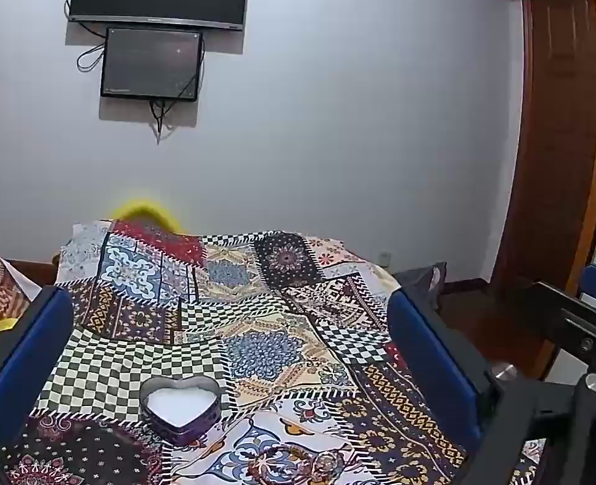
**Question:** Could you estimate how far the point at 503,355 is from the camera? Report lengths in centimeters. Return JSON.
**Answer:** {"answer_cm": 165.3}

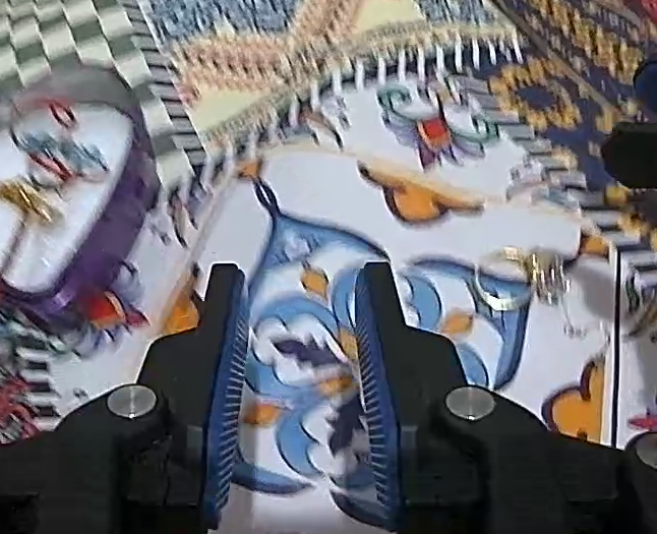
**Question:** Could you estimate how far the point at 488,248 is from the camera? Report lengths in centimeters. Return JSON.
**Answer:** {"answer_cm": 20.1}

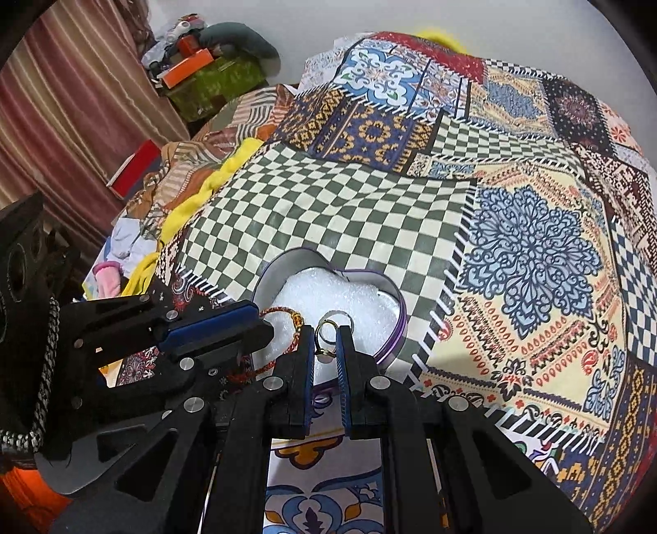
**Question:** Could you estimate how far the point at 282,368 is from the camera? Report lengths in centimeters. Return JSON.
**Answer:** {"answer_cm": 9.0}

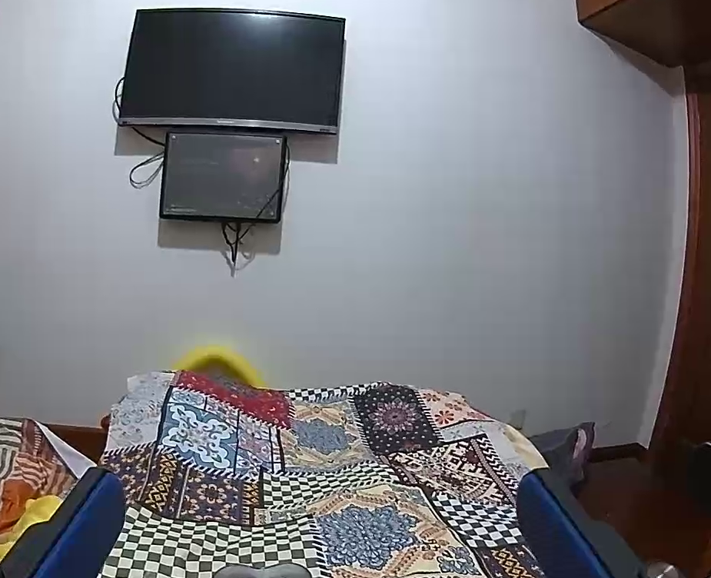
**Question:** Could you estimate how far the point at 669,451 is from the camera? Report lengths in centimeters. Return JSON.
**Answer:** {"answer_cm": 181.7}

